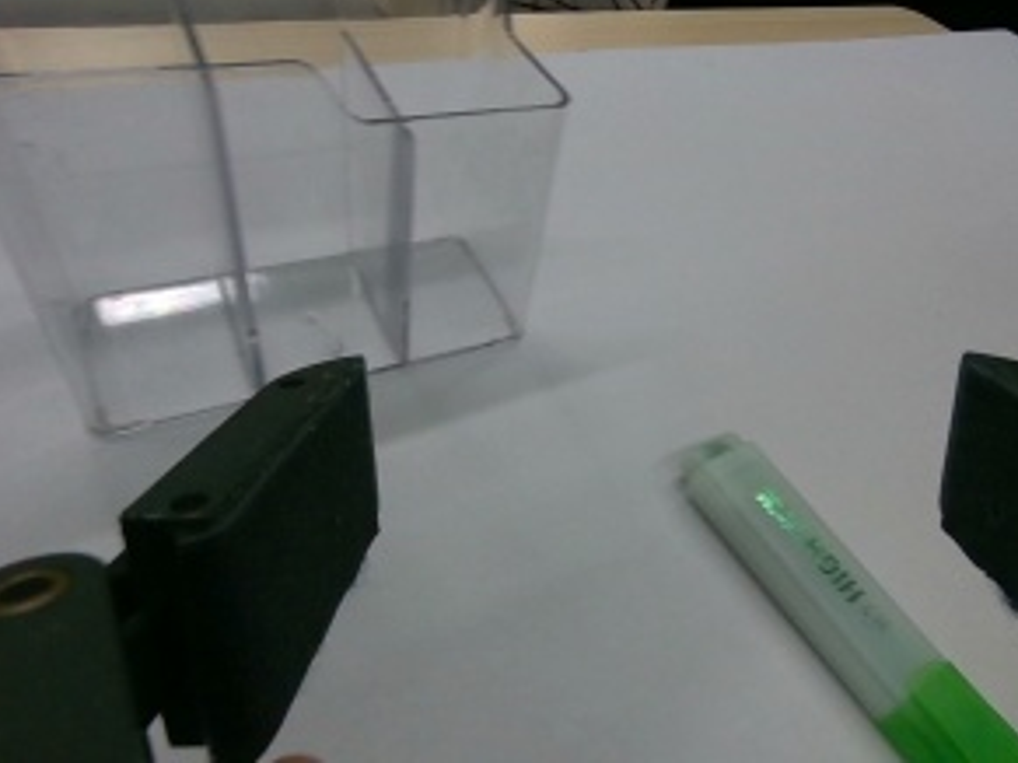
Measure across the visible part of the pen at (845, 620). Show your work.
Physical span ≈ 2.3 cm
Edges: (816, 646), (881, 588)
Apparent span = √((881 − 816)² + (646 − 588)²) = 87 px
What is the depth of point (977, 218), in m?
0.38
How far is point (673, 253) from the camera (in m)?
0.30
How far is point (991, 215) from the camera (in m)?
0.38
